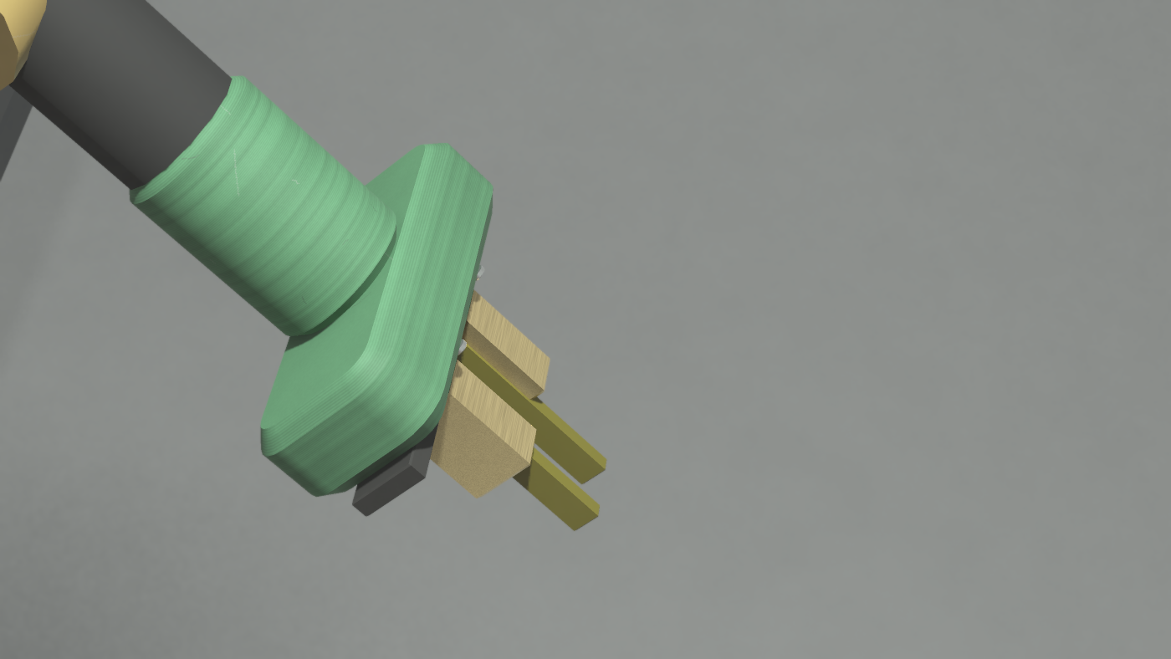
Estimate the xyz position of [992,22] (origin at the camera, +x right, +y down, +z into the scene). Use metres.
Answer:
(0.447, -0.338, 2.496)

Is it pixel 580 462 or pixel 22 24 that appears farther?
pixel 580 462

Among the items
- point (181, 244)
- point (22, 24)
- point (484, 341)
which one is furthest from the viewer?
point (484, 341)

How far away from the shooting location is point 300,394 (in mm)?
584

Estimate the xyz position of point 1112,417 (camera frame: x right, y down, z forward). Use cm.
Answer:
(50.9, 8.5, 219.2)

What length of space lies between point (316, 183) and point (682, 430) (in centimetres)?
155.0

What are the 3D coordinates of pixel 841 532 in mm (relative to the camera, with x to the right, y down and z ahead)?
(234, 186, 2080)

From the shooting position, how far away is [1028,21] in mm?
2503

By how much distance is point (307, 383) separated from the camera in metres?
0.59

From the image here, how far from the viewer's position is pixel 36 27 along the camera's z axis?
1.824 feet

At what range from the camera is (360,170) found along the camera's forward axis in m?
2.27

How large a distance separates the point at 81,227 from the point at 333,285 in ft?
5.42

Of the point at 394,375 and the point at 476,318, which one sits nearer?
the point at 394,375

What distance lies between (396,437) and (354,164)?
1.72m

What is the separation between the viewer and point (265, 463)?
2.06m

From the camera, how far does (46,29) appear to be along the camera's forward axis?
559 mm

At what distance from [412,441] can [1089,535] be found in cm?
162.1

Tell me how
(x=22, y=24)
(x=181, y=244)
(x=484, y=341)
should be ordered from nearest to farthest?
(x=22, y=24), (x=181, y=244), (x=484, y=341)

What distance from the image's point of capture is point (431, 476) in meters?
2.07

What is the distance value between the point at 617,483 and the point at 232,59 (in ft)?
2.06

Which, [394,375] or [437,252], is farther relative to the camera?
[437,252]

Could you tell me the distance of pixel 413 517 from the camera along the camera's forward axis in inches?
80.26

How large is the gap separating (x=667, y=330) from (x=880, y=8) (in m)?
0.52
